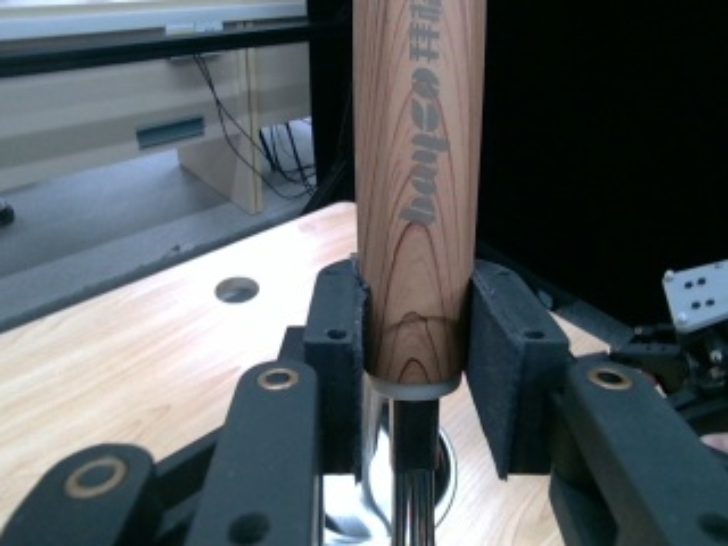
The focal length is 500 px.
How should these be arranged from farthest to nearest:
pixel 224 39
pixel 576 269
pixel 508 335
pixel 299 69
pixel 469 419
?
pixel 299 69
pixel 576 269
pixel 224 39
pixel 469 419
pixel 508 335

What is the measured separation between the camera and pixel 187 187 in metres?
1.957

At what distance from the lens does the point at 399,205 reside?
91mm

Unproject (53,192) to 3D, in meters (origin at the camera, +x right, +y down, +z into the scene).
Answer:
(-1.183, -0.308, 1.866)

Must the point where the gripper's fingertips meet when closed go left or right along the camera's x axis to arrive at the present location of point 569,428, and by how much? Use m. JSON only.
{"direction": "right", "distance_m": 0.019}

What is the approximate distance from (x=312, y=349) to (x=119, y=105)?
1506 mm

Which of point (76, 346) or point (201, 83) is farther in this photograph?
point (201, 83)

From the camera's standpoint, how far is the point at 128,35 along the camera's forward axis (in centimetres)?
125.0

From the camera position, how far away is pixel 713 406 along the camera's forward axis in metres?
0.298

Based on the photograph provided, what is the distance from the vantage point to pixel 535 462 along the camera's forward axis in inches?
3.14

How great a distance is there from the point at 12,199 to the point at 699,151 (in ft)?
7.030

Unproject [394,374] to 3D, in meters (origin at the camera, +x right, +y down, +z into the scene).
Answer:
(0.006, 0.019, 0.095)

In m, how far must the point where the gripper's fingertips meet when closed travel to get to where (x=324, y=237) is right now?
0.556

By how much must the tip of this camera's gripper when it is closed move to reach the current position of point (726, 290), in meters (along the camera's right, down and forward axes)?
(0.207, 0.003, 0.179)

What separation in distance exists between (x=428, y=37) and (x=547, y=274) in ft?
4.663

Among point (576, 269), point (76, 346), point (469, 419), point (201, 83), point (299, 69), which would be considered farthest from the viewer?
point (299, 69)

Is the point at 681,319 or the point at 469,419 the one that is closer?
the point at 681,319

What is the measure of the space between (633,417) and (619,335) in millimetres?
1426

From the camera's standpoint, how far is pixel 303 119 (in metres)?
1.782

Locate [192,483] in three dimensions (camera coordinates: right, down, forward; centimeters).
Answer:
(-2.3, 2.9, 6.7)

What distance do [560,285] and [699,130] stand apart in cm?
53.1

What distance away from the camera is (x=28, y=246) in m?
1.579

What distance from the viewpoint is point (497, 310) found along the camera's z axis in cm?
8.4

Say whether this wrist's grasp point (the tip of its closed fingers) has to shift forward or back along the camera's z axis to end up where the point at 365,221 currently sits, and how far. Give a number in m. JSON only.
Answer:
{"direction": "back", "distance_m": 0.018}

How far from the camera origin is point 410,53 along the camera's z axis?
8.6 cm

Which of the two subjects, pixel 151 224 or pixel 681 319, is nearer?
pixel 681 319

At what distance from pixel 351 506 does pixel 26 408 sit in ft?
0.954
